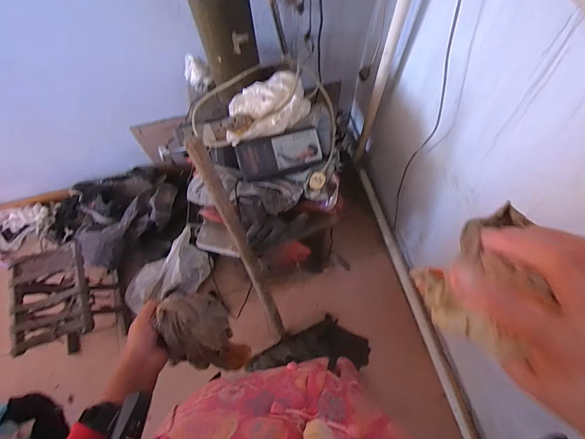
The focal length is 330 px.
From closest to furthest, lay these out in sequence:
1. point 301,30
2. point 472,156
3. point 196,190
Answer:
point 472,156 → point 196,190 → point 301,30

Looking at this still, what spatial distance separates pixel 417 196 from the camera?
3.674 ft

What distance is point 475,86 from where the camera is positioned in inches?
28.85

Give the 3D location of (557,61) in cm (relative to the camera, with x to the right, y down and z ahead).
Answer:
(42.7, -25.5, 54.0)

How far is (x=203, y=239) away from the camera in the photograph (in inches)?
36.47

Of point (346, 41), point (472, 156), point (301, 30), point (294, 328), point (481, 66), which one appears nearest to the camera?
point (481, 66)

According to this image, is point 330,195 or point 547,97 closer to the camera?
point 547,97

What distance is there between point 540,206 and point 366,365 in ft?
3.071

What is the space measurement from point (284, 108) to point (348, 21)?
1.494ft

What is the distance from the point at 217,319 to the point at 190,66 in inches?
30.74

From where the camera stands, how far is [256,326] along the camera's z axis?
50.87 inches

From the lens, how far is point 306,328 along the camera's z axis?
1326 millimetres

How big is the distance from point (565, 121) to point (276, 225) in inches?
25.07

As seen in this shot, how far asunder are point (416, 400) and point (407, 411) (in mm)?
53

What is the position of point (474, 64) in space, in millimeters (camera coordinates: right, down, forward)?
(389, -333, 717)

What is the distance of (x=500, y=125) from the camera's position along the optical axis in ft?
2.269

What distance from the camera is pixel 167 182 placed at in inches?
57.33

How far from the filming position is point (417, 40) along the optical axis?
0.891 metres

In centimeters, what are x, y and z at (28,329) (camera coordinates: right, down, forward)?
(-88.7, 36.9, 112.4)

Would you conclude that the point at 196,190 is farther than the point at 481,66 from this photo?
Yes

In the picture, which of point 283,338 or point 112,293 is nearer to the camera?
point 283,338

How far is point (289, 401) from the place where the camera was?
318 mm

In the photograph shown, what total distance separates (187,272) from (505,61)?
47.30 inches
